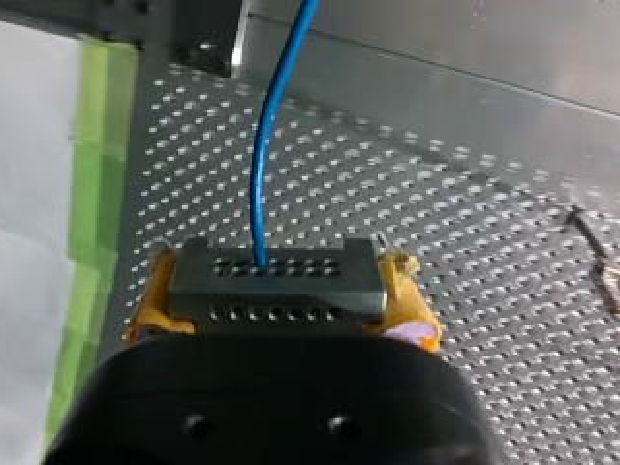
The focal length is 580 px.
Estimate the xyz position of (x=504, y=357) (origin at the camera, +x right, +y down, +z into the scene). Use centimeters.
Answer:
(17.4, 11.2, 53.1)

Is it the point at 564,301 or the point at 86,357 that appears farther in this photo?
the point at 86,357

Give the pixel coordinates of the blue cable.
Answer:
[264,146]

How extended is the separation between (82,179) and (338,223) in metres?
0.263

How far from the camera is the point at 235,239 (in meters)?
0.556

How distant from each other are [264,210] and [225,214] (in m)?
0.039

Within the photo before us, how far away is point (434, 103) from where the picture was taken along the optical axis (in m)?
0.474

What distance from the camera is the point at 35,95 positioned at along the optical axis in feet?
1.840

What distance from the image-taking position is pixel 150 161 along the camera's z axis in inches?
21.63

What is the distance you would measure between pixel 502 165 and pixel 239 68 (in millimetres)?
232

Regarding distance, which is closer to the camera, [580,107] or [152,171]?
[580,107]

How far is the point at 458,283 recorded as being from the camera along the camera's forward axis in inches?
20.38

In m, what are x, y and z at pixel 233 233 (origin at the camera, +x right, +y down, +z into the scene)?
(-0.073, 0.001, 0.554)

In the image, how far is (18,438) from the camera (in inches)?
28.77

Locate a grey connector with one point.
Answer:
(274,278)

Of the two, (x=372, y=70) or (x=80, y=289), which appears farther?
(x=80, y=289)

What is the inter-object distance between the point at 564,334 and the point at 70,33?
51.3 centimetres

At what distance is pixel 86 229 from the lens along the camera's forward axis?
23.49 inches

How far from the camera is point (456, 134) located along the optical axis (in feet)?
1.568
